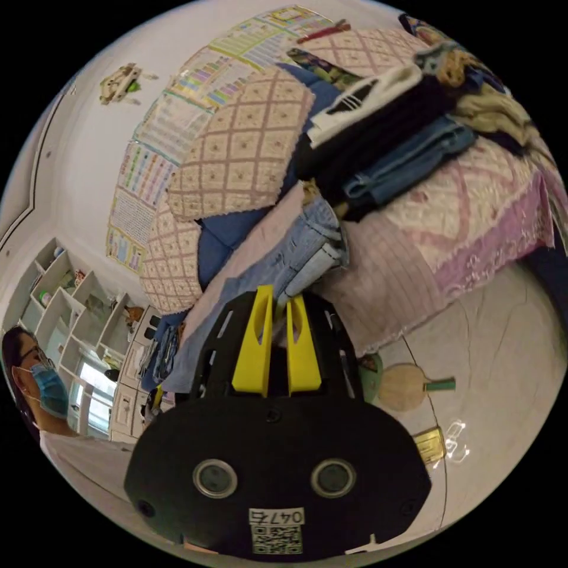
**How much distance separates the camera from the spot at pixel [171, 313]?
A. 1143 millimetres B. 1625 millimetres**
B. 1625 millimetres

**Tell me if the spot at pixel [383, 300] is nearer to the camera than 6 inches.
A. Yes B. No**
B. No

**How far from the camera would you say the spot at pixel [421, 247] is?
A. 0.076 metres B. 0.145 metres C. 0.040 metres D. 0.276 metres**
D. 0.276 metres

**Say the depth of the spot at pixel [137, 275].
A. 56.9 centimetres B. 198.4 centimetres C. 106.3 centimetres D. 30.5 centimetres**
B. 198.4 centimetres

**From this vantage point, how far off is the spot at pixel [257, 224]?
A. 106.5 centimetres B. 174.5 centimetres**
A. 106.5 centimetres

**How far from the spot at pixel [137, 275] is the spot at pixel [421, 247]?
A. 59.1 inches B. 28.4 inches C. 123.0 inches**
C. 123.0 inches

